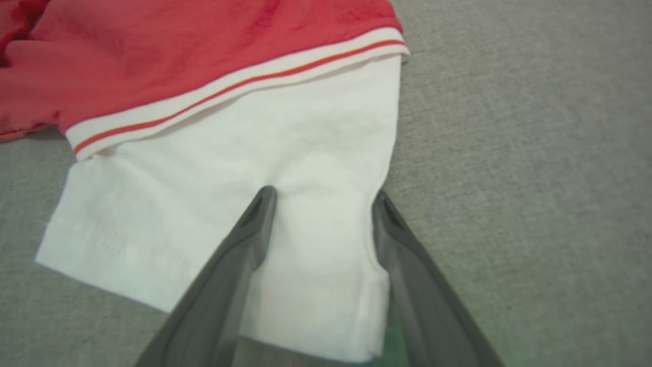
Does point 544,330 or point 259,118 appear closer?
point 544,330

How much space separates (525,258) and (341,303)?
0.196 feet

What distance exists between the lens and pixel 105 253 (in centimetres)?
9.1

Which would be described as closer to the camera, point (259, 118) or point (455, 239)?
point (455, 239)

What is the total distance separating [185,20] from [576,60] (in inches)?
7.67

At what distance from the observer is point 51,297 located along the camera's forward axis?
0.299ft

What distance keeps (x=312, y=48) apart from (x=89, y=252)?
125 mm

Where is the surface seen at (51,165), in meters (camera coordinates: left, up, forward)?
(0.137, 0.006, 0.119)

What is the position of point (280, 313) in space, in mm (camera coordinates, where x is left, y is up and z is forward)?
(15, -45, 84)

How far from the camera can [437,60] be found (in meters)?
0.113

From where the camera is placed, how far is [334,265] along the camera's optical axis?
8.6 centimetres

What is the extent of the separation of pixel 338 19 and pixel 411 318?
0.440 feet

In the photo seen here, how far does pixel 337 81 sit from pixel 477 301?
98 mm

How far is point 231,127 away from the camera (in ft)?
0.363

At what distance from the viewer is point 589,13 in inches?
4.52

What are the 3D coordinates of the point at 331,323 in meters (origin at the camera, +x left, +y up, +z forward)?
(-0.002, -0.047, 0.081)

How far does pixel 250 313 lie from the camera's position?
3.32 inches

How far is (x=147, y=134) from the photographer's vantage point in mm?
110

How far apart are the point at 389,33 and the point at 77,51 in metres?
0.182

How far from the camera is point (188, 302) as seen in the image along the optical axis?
6.0 cm

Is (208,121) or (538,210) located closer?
(538,210)
